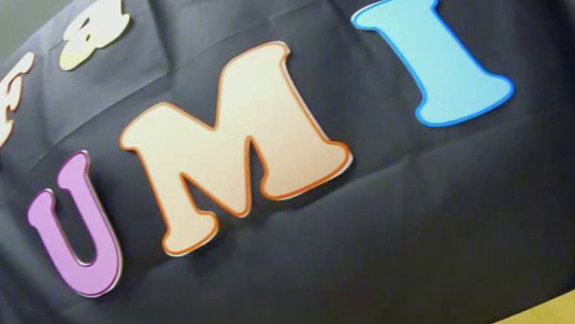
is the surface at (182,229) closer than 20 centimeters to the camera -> no
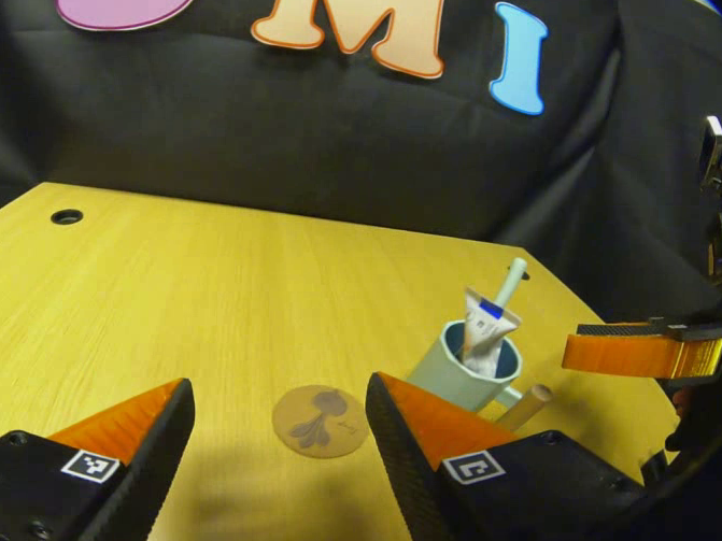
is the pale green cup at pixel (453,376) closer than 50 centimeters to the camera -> yes
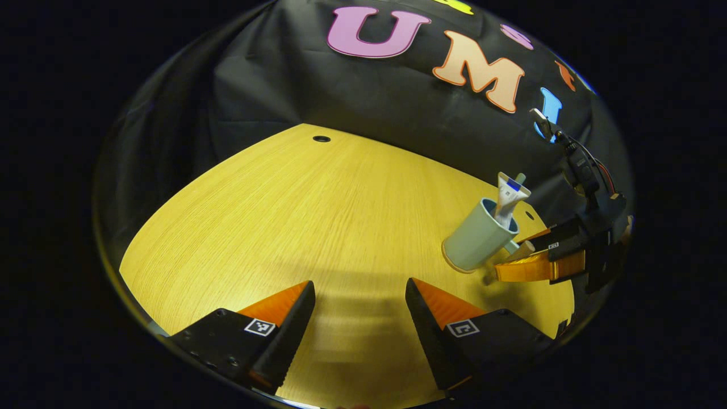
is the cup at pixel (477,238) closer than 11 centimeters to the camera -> no
